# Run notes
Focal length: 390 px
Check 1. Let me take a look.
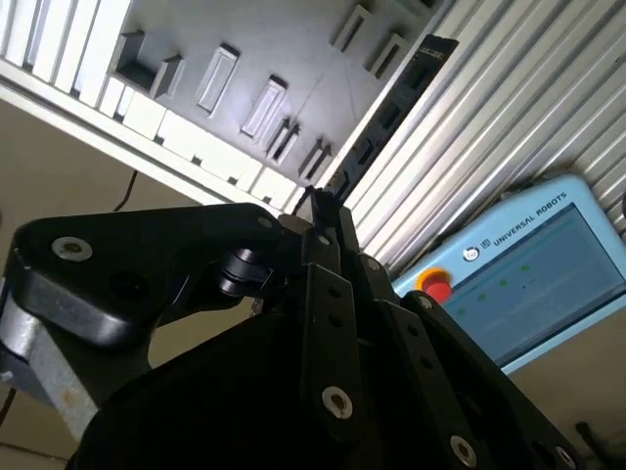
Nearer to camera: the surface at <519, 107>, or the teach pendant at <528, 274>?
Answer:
the surface at <519, 107>
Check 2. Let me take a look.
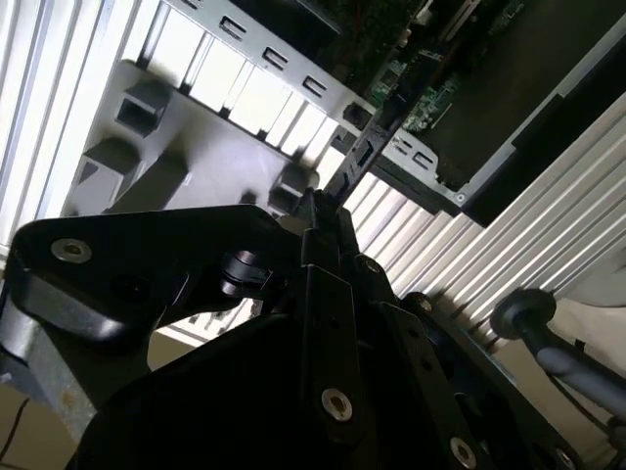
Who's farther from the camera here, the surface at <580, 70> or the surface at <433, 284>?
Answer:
the surface at <433, 284>
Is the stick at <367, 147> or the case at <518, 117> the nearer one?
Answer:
the stick
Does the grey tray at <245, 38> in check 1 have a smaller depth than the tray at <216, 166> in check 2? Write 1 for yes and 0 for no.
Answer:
1
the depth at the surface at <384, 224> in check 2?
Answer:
16.5 inches
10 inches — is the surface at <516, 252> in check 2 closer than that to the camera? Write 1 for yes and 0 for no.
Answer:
0
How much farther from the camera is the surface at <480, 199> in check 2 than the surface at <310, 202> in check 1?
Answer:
2.5 inches
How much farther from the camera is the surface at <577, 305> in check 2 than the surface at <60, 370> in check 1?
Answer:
28.1 inches
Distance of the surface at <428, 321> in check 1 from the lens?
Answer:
4.1 inches
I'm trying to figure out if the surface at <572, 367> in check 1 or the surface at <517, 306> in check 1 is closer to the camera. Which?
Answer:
the surface at <517, 306> in check 1
